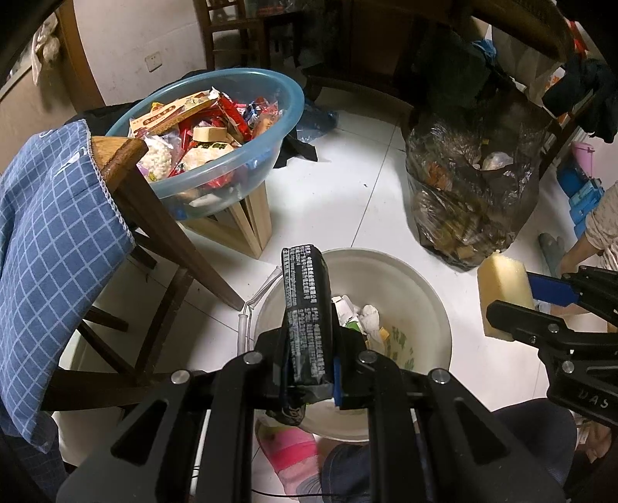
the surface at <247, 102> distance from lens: 38.1cm
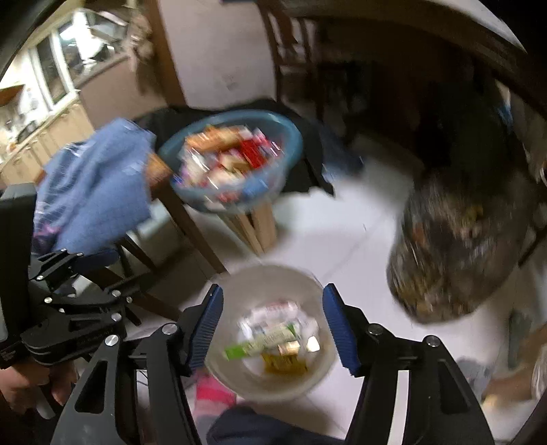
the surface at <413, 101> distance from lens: 60.7cm
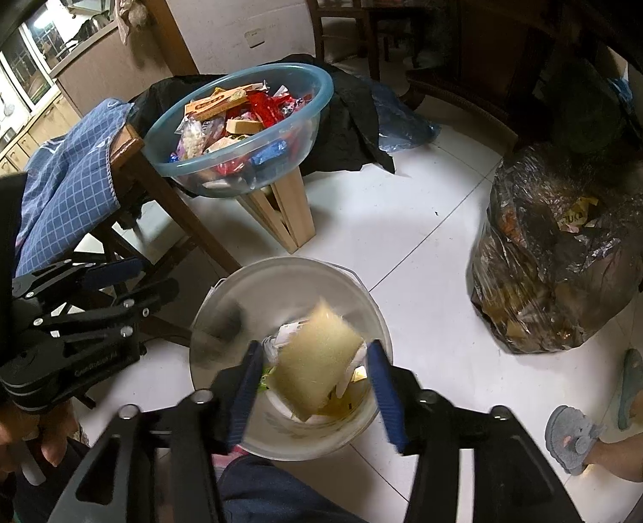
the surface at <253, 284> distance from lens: 36.3cm
